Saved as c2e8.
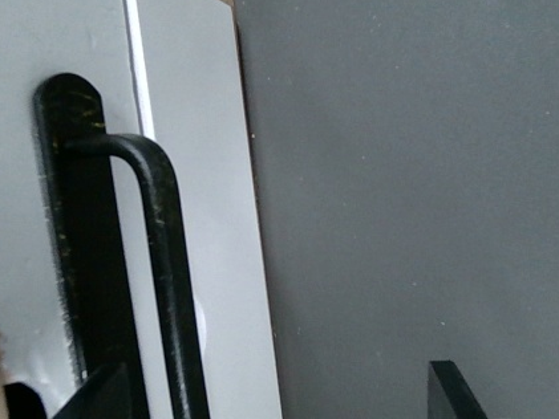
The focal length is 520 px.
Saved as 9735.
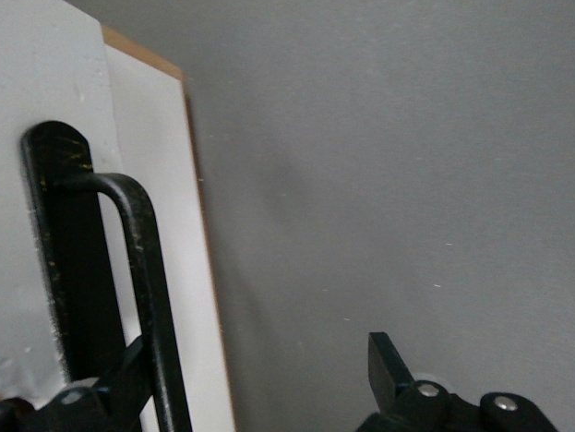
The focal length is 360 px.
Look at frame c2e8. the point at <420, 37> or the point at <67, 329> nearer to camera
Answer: Going with the point at <67, 329>.
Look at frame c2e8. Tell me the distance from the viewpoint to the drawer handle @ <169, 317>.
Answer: Estimated at 169 mm.
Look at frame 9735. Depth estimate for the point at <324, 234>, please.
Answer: About 278 mm.
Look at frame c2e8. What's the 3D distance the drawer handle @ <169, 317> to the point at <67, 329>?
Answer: Close to 32 mm.
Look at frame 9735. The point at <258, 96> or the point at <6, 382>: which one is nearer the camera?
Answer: The point at <6, 382> is closest.
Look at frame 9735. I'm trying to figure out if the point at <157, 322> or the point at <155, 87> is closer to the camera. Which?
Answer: The closer one is the point at <157, 322>.
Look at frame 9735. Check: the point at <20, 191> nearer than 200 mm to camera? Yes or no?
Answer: yes
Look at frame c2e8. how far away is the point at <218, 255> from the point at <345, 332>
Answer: Estimated: 108 mm.
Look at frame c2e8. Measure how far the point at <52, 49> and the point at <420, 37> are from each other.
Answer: The distance is about 196 mm.
